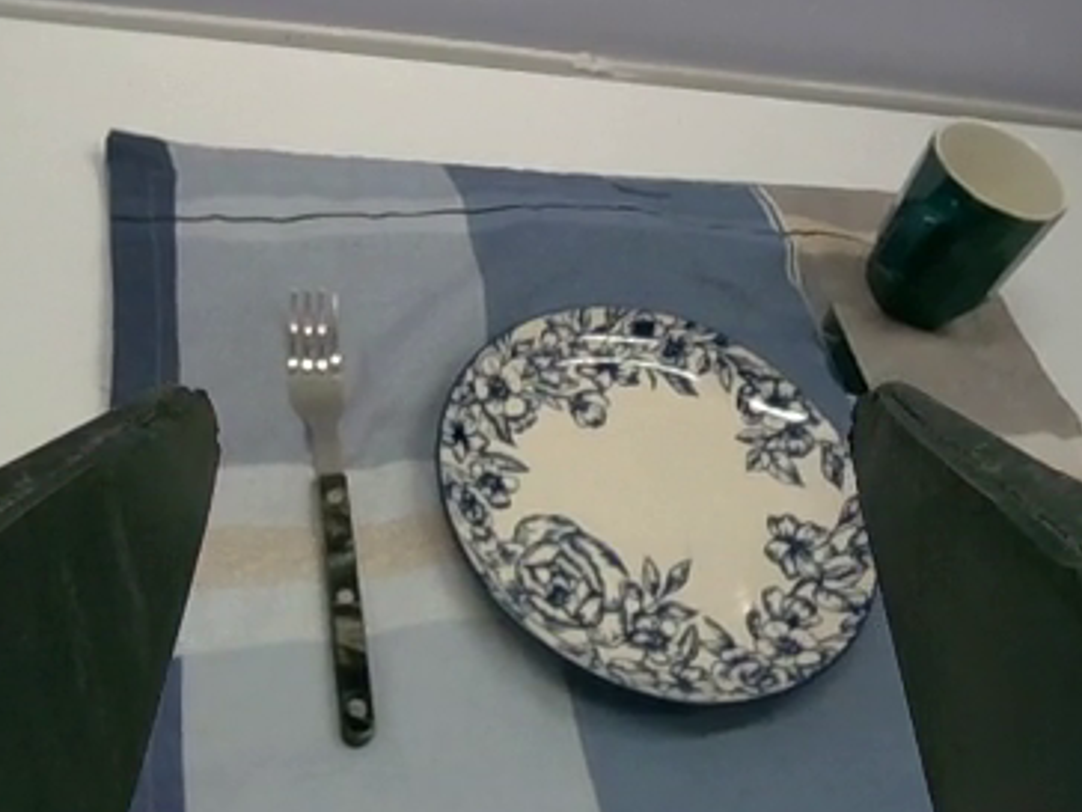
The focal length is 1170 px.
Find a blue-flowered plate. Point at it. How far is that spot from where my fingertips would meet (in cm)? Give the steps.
Where the fingertips would meet: at (533, 400), depth ~ 14.9 cm
Blue-flowered plate: at (646, 492), depth ~ 55.0 cm
Ahead = object depth - fingertip depth = 55.0 - 14.9 = 40.1 cm
Right of the fingertips ~ 3.8 cm
Down from the fingertips ~ 8.7 cm
Straight-line distance = sqrt(ahead**2 + right**2 + down**2) = sqrt(40.1**2 + 3.8**2 + 8.7**2) = 41.2 cm
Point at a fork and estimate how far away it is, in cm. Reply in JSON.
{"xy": [316, 388], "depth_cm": 53.5}
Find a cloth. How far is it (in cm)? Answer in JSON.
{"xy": [521, 807], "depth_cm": 43.4}
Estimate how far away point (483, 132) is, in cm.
71.0
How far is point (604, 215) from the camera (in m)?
0.68
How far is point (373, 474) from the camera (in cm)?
51.3
